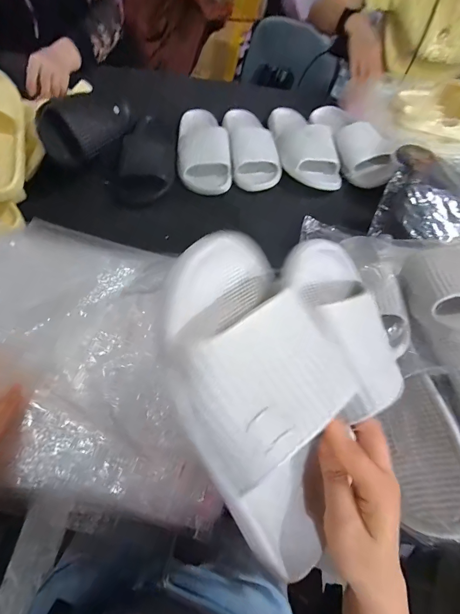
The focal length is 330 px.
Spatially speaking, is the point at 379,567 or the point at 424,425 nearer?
the point at 379,567

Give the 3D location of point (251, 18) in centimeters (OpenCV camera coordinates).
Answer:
(12.3, -166.2, 187.8)

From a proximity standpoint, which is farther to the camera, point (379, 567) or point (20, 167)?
point (20, 167)

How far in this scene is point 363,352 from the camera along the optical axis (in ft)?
0.830

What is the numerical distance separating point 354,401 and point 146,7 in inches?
60.67

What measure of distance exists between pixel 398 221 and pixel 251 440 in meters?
0.525

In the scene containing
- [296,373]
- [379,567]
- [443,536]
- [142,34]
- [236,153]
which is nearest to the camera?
[296,373]

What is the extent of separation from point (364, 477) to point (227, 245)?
0.191 metres

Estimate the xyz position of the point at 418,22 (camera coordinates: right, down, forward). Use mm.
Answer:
(495, -747, 858)

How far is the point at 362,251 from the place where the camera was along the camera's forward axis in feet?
1.803

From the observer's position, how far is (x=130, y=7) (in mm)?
1183

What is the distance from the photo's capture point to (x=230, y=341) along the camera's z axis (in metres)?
0.196

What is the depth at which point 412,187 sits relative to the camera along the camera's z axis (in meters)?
0.577

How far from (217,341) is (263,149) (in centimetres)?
62.1

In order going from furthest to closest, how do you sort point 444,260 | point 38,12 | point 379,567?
point 38,12 → point 444,260 → point 379,567

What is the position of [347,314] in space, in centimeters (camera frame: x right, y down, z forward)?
(9.5, 0.6, 26.1)

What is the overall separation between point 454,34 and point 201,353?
46.50 inches

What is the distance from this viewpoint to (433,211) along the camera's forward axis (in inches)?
22.10

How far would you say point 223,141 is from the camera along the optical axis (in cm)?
66.1

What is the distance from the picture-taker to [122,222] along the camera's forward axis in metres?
0.665

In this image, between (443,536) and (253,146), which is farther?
(253,146)

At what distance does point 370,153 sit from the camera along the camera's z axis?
684 mm

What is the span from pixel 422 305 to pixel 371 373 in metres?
0.197
